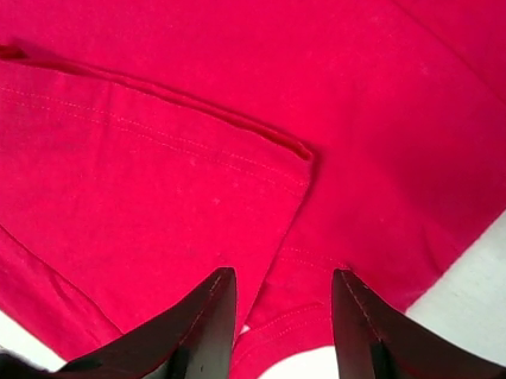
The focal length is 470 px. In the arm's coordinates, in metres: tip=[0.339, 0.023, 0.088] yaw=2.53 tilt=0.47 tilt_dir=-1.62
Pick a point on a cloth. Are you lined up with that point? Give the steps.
Cloth: pixel (282, 107)
Spot straight below the gripper: (330, 181)
Gap right in the image ~ -0.024 m
Gap up in the image ~ 0.034 m
Image right, in the arm's axes = (cos(yaw), sin(yaw)) = (cos(2.53), sin(2.53)) = (-0.819, 0.574)
Image up, in the arm's axes = (-sin(yaw), cos(yaw)) = (-0.574, -0.819)
Move = gap right * image right + gap up * image up = -0.024 * (-0.819, 0.574) + 0.034 * (-0.574, -0.819) = (0.000, -0.042) m
Goal = tip + move = (0.339, 0.023) + (0.000, -0.042) = (0.339, -0.019) m
Length of the move = sqrt(0.000**2 + (-0.042)**2) = 0.042 m
Lined up (within 0.02 m)? 0.042 >= 0.02, so no
